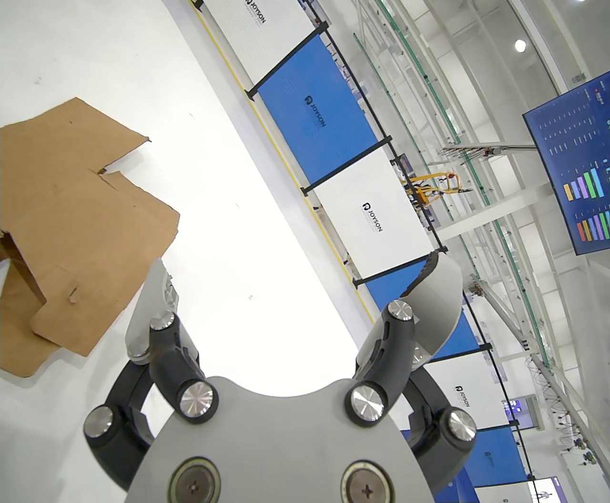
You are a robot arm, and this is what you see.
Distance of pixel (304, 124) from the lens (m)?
2.782 m

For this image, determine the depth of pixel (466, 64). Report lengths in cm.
325.4 cm

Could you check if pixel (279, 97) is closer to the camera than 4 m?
yes

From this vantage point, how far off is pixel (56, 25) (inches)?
9.4 in

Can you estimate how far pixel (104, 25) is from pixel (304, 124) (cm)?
279.4 cm

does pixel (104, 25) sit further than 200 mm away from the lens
yes

